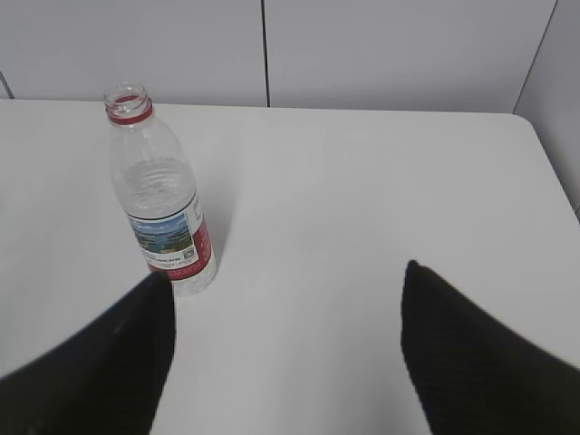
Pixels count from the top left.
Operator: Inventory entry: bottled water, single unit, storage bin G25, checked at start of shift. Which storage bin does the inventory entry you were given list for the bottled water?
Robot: The entry lists storage bin G25.
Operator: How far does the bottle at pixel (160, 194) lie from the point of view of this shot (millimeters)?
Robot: About 351 millimeters.
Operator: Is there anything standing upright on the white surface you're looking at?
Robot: Yes, there is.
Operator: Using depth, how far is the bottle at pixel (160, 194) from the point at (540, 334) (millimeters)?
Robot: Around 363 millimeters, point to point.
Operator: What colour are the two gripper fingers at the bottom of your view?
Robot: Black.
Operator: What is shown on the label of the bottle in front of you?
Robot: It has a colourful landscape picture with a red area beside it.
